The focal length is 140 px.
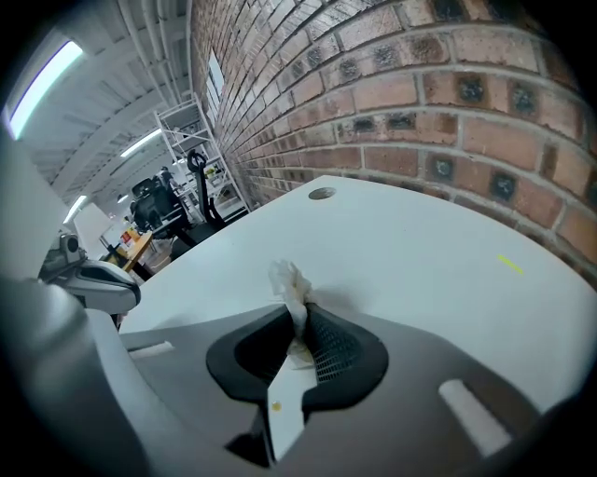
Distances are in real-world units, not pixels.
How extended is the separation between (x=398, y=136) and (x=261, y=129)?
1.853 feet

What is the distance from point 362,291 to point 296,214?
0.166 meters

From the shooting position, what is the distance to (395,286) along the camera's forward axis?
0.336ft

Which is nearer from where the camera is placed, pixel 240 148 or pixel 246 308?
pixel 246 308

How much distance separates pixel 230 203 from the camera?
2652mm

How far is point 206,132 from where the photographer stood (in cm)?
148.5

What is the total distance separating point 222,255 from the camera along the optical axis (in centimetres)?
20.8

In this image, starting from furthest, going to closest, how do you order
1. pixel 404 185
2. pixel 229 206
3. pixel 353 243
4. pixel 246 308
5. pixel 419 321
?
1. pixel 229 206
2. pixel 404 185
3. pixel 353 243
4. pixel 246 308
5. pixel 419 321

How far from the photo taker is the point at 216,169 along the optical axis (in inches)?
85.71

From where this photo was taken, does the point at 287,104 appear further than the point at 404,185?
Yes

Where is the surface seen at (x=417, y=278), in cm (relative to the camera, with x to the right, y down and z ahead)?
(10.3, 3.8, 10.0)

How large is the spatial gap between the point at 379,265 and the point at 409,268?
2.9 centimetres

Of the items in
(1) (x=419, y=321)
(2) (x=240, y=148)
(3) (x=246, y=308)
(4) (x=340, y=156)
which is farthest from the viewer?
(2) (x=240, y=148)

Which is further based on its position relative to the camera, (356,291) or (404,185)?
(404,185)

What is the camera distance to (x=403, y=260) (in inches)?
4.63

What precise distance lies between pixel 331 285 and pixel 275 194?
2.557 ft

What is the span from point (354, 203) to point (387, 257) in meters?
0.118

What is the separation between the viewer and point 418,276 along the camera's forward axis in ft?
0.330

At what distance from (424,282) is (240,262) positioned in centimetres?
21.1

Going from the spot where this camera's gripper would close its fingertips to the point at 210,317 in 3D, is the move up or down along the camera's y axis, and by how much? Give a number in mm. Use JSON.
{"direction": "down", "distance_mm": 37}

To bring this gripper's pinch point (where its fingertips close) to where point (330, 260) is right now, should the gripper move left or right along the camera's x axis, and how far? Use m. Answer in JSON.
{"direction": "right", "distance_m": 0.039}

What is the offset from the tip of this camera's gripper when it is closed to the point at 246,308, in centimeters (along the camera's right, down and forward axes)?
(-4.6, 2.1, 1.9)

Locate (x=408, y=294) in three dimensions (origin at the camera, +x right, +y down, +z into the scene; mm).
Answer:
(88, 49, 93)

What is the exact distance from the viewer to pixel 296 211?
24.9 cm

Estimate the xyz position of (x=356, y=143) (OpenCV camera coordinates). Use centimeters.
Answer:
(11.9, -19.2, 25.3)

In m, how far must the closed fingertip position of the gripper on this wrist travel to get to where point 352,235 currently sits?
0.106

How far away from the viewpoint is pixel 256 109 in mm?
452
